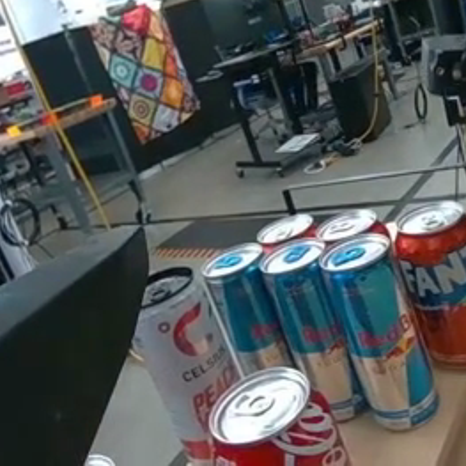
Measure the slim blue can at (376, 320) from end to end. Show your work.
Real span ~ 14.1 cm
Endpoints: (350, 239), (411, 428)
Span in pixels = sqrt((411 - 350)**2 + (428 - 239)**2) = 199 px
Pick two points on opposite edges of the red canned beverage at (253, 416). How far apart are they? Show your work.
Real span ~ 6.2 cm
Endpoints: (211, 416), (332, 416)
Span in pixels = 332 - 211 = 121 px
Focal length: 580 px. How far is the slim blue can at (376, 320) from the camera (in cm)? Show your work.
Distance from the camera = focal length * real span / span in pixels = 580 * 14.1 / 199 = 41.1 cm
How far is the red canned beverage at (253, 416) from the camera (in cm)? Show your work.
Distance from the camera = focal length * real span / span in pixels = 580 * 6.2 / 121 = 29.7 cm
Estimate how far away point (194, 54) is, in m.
5.99
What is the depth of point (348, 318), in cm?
39.6
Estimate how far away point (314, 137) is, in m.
4.61
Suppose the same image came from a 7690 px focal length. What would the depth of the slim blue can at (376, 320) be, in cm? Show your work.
Distance from the camera = focal length * real span / span in pixels = 7690 * 14.1 / 199 = 544.9 cm
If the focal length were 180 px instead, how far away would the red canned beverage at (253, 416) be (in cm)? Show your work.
Distance from the camera = focal length * real span / span in pixels = 180 * 6.2 / 121 = 9.2 cm
